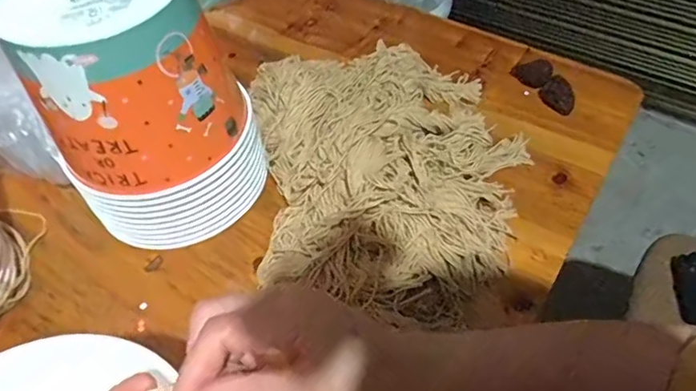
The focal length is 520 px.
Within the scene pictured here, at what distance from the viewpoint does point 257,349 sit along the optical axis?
249 millimetres

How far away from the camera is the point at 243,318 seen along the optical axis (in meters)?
0.255

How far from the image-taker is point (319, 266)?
419 mm

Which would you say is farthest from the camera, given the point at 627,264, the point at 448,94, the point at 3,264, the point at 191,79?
the point at 627,264

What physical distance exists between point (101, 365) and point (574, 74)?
1.724ft

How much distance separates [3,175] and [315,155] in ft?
1.053

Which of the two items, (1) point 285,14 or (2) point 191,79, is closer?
(2) point 191,79

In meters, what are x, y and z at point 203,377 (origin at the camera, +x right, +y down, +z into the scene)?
(-0.065, 0.083, 0.245)

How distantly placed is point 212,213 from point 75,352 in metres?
0.209

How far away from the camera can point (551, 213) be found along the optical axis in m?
0.472

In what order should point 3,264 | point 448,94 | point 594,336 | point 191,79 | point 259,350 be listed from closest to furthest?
point 259,350
point 594,336
point 191,79
point 3,264
point 448,94

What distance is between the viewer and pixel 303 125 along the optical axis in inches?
19.22

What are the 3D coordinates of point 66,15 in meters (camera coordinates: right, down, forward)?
(-0.192, -0.124, 0.370)

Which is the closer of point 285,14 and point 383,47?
point 383,47

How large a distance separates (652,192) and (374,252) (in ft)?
4.042

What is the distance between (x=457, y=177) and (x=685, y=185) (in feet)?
3.978

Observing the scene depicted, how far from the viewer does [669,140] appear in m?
1.364

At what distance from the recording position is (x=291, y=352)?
0.250 meters

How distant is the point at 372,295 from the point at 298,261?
7.1 centimetres

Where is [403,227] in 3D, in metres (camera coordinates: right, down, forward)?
(0.044, 0.025, 0.404)

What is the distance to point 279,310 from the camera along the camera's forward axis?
256 millimetres

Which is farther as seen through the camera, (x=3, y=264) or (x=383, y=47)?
(x=383, y=47)

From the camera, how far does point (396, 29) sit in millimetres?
673
